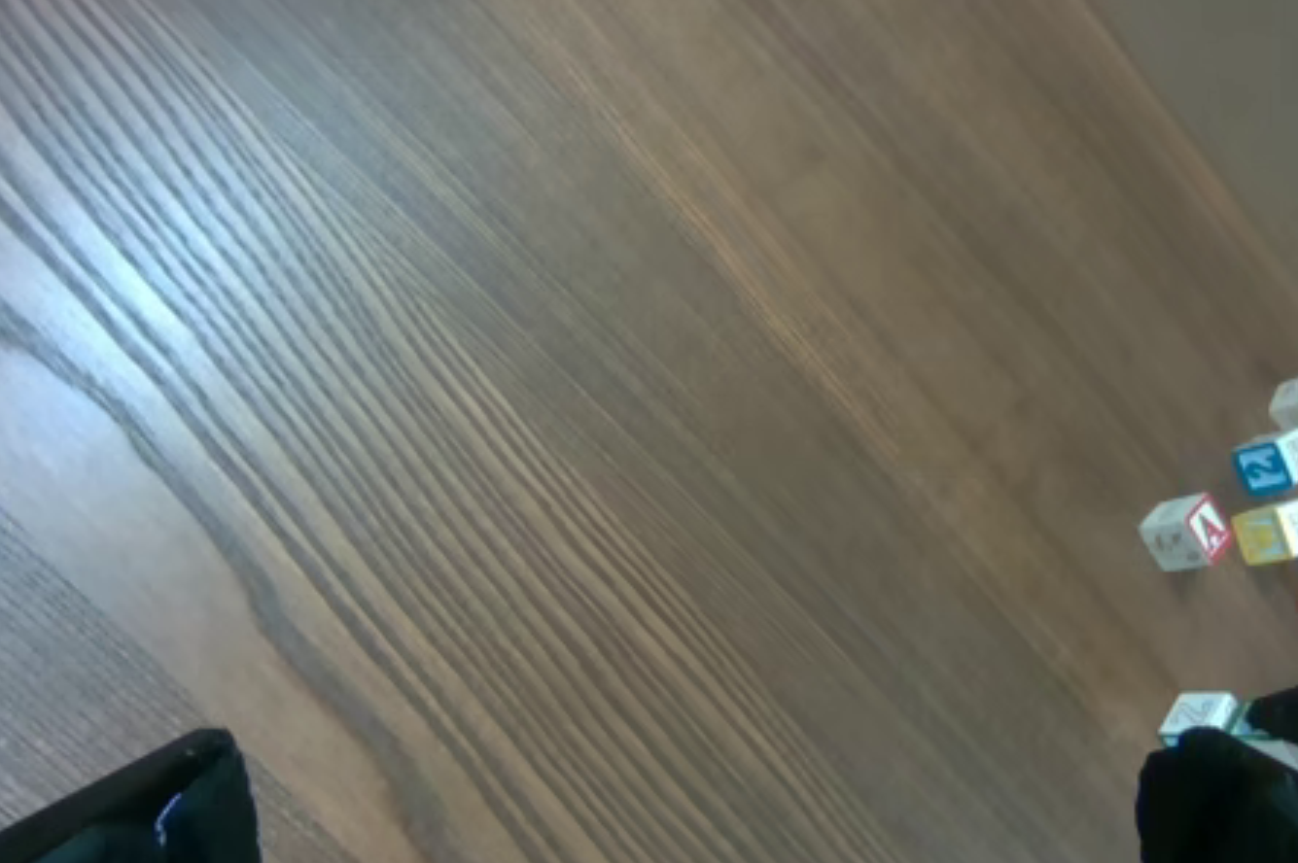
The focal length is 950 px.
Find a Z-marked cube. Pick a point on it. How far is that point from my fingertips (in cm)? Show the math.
Where the fingertips would meet: at (707, 780), depth ≈ 9.5 cm
Z-marked cube: at (1182, 529), depth ≈ 50.3 cm
Ahead = object depth − fingertip depth = 50.3 − 9.5 = 40.8 cm
Right of the fingertips ≈ 24.9 cm
Down from the fingertips ≈ 1.1 cm
Straight-line distance = √(ahead² + right² + down²) = √(40.8² + 24.9² + 1.1²) = 47.8 cm
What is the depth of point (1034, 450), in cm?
49.8
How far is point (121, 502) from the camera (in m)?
0.304
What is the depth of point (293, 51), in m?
0.368
